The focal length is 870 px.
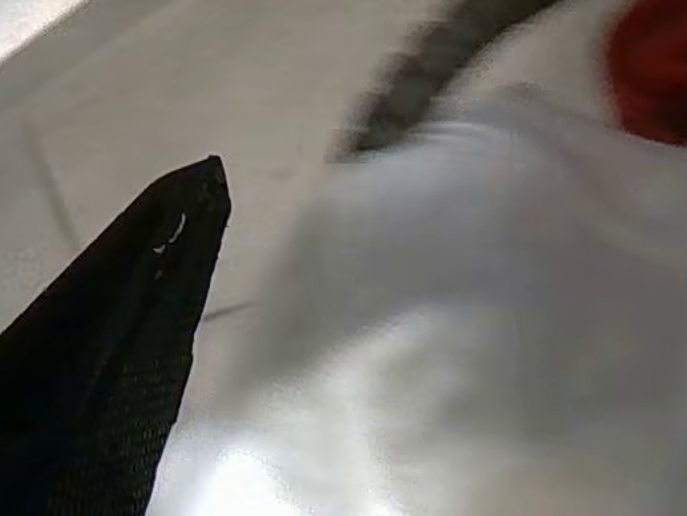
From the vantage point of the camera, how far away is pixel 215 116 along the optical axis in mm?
688

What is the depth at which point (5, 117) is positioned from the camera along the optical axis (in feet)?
2.622

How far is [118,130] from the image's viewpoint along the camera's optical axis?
744 mm

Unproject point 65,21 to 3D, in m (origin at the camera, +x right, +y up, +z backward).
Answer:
(-0.200, 0.172, -0.663)

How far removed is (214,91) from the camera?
0.683 m

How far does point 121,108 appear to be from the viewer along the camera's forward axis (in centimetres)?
73.6

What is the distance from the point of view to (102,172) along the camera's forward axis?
0.765 meters

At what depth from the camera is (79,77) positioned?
74.4 centimetres

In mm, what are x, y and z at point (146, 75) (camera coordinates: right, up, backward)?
(-153, 145, -713)

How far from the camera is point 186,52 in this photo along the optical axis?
2.251 feet

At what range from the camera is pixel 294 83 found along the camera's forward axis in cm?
64.5
